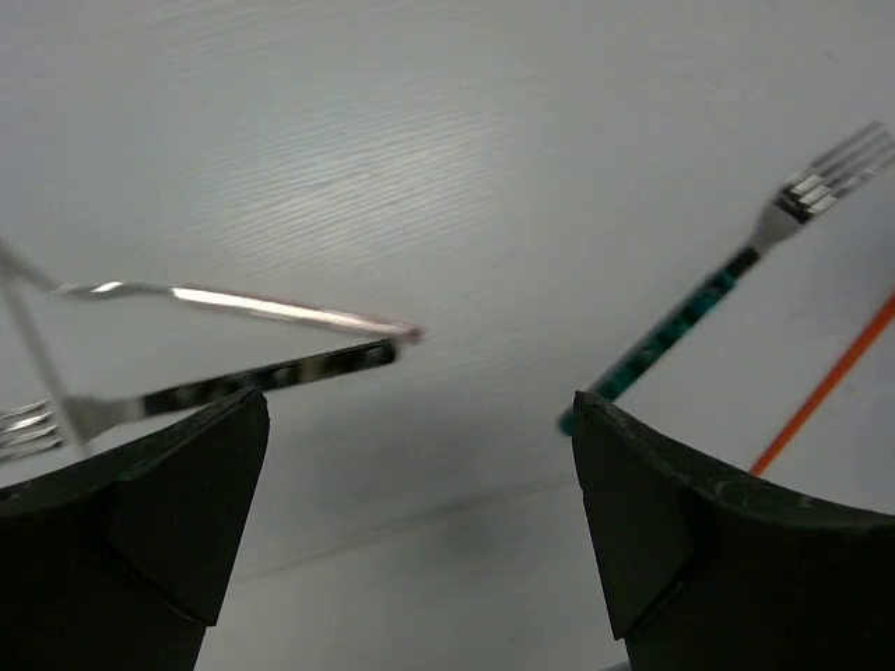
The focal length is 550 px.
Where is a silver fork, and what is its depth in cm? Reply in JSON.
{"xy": [32, 429], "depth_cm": 27.1}
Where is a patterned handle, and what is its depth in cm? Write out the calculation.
Pixel: (322, 366)
Endpoints: (144, 405), (397, 350)
Apparent size = sqrt((397 - 144)^2 + (405 - 350)^2) = 259 px
Physical size: about 13.0 cm
Distance from the camera = focal length * physical size / apparent size = 550 * 13.0 / 259 = 27.6 cm
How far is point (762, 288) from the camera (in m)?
0.29
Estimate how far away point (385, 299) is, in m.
0.28
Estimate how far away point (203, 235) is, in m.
0.27
